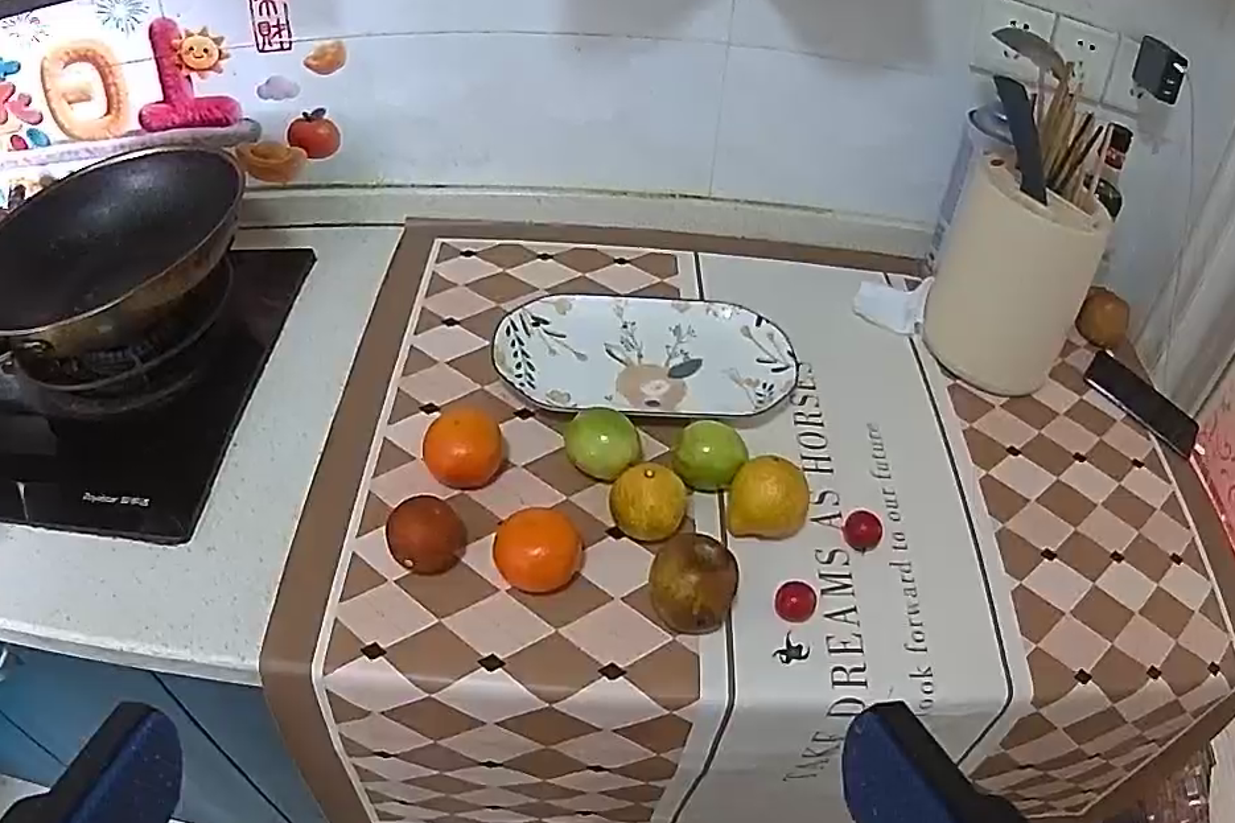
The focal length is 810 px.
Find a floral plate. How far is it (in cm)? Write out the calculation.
Position in the image: (564, 352)
Opposite edges: (492, 347), (795, 366)
Size in the image = sqrt((795 - 492)^2 + (366 - 347)^2) = 304 px
Real size ≈ 27.8 cm
Depth = focal length * real size / size in the image = 810 * 27.8 / 304 = 74.1 cm
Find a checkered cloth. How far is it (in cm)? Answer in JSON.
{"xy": [1129, 637], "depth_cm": 52.2}
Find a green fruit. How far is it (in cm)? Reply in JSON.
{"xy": [601, 440], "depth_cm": 61.5}
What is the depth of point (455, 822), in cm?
71.7
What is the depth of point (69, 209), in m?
0.75
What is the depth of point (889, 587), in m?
0.57
